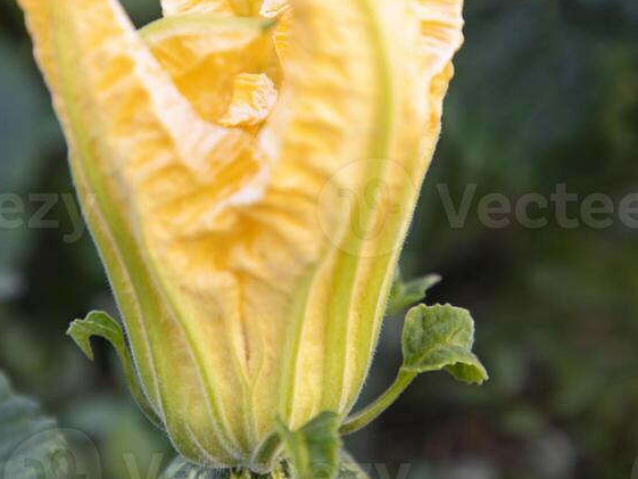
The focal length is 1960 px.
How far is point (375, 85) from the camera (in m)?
0.308
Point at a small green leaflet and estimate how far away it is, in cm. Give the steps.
Position in the image: (428, 354)
Endpoints: (341, 432), (470, 316)
Apparent span = √((470 − 341)² + (432 − 316)²) = 173 px
Actual span ≈ 3.1 cm
Depth = focal length × actual span ÷ apparent span = 1960 × 3.1 ÷ 173 = 35.1 cm
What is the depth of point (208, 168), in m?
0.322
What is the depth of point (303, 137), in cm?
31.2
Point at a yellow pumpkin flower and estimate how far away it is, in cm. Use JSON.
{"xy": [254, 125], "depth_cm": 35.1}
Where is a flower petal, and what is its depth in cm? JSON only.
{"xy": [334, 164], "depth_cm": 31.4}
